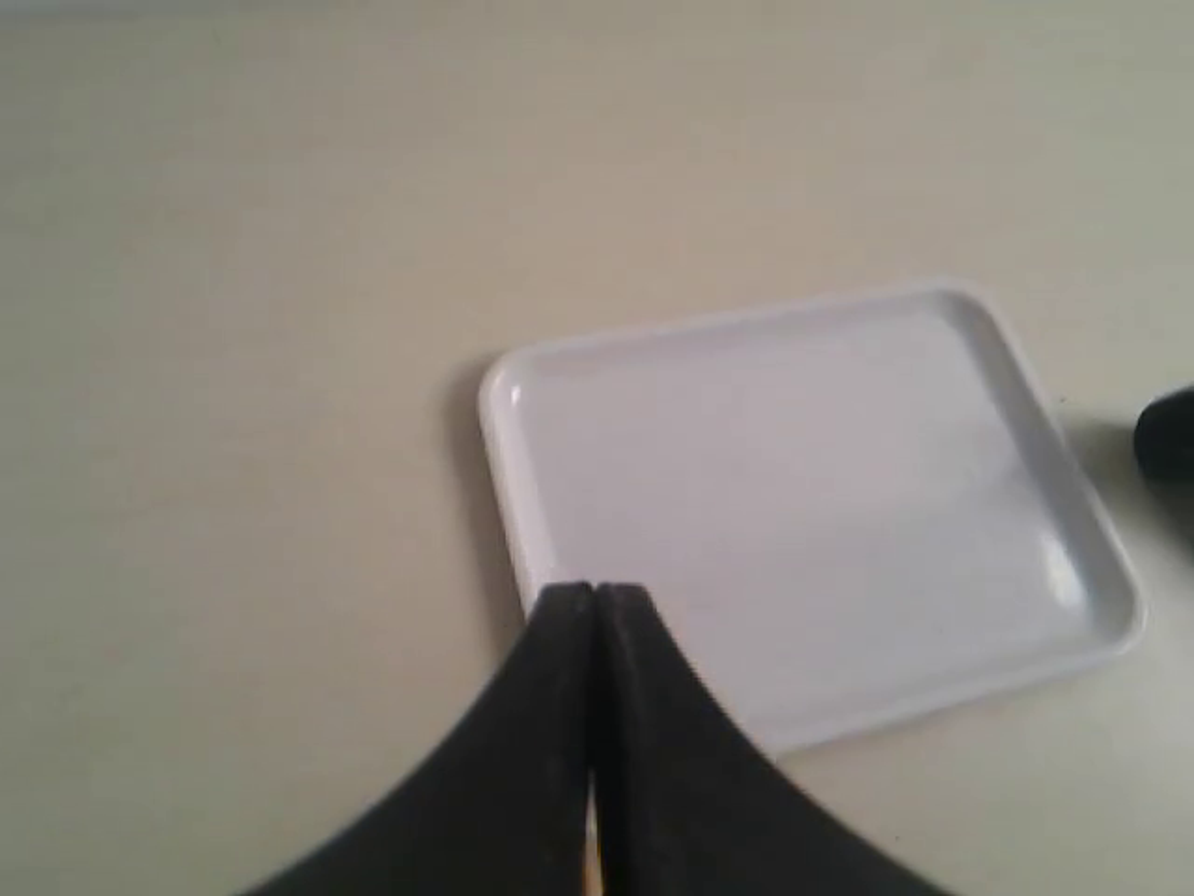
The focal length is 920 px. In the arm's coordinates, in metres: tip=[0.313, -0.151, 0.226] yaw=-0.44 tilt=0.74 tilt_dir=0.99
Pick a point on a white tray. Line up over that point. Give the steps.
White tray: pixel (840, 486)
Spot straight below the gripper: (515, 725)
Gap right in the picture ≈ 0.141 m
Gap up in the picture ≈ 0.102 m
Picture right, in the arm's axes = (cos(yaw), sin(yaw)) = (cos(-0.44), sin(-0.44)) = (0.905, -0.426)
Picture up, in the arm's axes = (-sin(yaw), cos(yaw)) = (0.426, 0.905)
Move = gap right * picture right + gap up * picture up = 0.141 * (0.905, -0.426) + 0.102 * (0.426, 0.905) = (0.171, 0.032) m
New position = tip + move = (0.313, -0.151) + (0.171, 0.032) = (0.484, -0.119) m
Distance to move = sqrt(0.171^2 + 0.032^2) = 0.174 m
Lined up before the move (within 0.02 m)? 0.174 >= 0.02, so no
